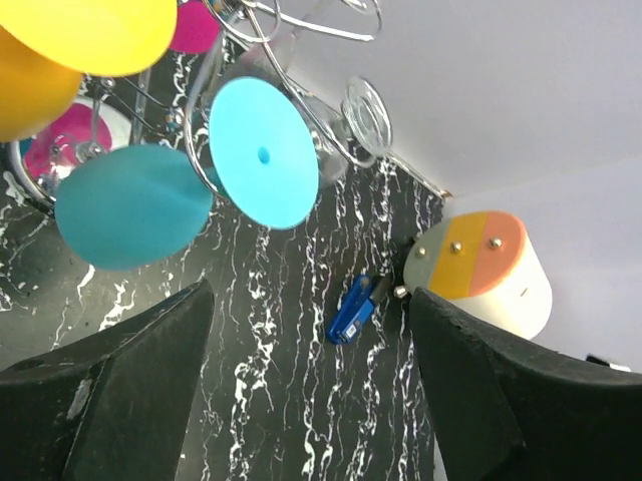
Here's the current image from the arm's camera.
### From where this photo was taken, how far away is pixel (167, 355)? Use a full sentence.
The depth of pixel (167, 355) is 10.5 cm.

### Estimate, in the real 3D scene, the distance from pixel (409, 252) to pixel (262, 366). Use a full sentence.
The 3D distance between pixel (409, 252) and pixel (262, 366) comes to 46.0 cm.

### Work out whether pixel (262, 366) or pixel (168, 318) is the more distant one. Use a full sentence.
As for pixel (262, 366) and pixel (168, 318), the farther away is pixel (262, 366).

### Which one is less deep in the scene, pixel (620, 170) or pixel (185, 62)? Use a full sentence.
Of pixel (620, 170) and pixel (185, 62), the shallower in depth is pixel (185, 62).

